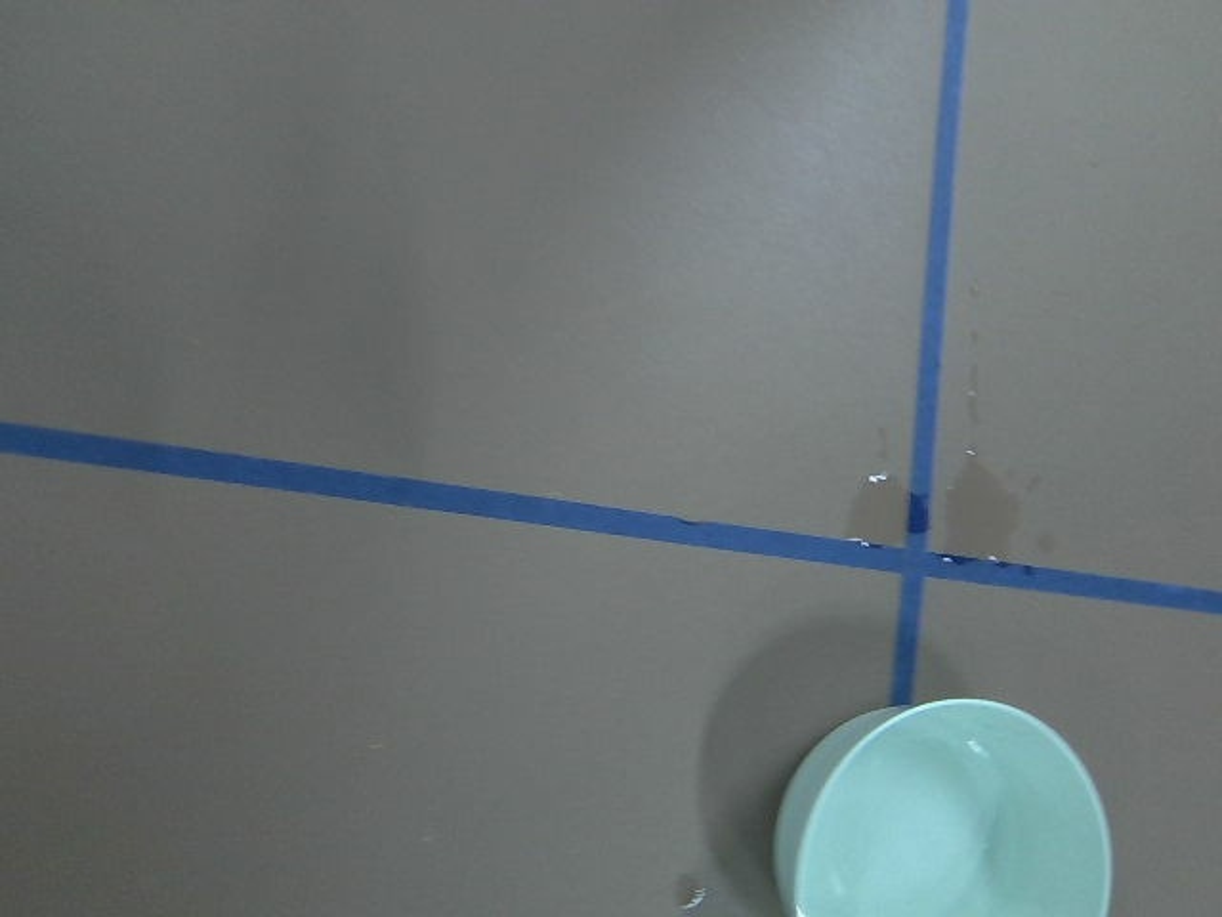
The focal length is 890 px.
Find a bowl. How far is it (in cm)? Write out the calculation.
Position in the image: (944, 807)
Edges: (781, 808), (1100, 808)
Size in the image = 1100 − 781 = 319 px
Actual size ≈ 11.1 cm
Depth = focal length × actual size ÷ size in the image = 890 × 11.1 ÷ 319 = 31.0 cm
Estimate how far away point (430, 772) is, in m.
0.310
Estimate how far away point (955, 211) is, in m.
0.373
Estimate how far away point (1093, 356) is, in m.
0.381
